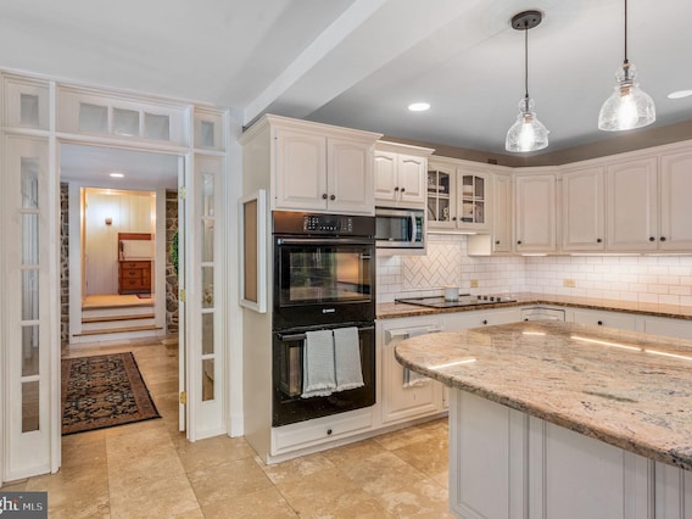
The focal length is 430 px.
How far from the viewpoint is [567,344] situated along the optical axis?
6.31 feet

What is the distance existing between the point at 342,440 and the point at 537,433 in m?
1.87

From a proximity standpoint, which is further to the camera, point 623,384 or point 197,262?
point 197,262

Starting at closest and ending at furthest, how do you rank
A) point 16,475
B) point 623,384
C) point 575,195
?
point 623,384, point 16,475, point 575,195

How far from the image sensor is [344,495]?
2.48 metres

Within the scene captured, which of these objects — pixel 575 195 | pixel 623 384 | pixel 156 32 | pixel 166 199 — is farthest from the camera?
pixel 166 199

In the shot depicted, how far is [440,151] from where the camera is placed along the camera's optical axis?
4.36 metres

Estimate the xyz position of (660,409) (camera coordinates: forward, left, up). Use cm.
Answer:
(114, -85, -41)

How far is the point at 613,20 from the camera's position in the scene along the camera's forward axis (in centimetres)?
207

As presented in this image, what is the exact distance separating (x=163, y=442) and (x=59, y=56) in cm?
263

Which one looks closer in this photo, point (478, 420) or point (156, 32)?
point (478, 420)

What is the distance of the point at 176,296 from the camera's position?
6990 millimetres

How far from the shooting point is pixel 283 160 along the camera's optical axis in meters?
2.80

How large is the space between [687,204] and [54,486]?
489 centimetres

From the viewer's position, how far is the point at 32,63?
8.46 ft

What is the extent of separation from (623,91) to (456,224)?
2.39 meters

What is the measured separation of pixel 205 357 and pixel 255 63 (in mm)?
2119

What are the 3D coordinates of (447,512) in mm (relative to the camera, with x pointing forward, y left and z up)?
(2300, -548, -1359)

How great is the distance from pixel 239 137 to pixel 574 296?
12.0 ft

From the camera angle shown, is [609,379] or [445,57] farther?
[445,57]

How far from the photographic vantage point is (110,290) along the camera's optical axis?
935 centimetres

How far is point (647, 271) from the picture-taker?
392 centimetres

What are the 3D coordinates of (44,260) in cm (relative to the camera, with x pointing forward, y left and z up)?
(280, 194, 0)
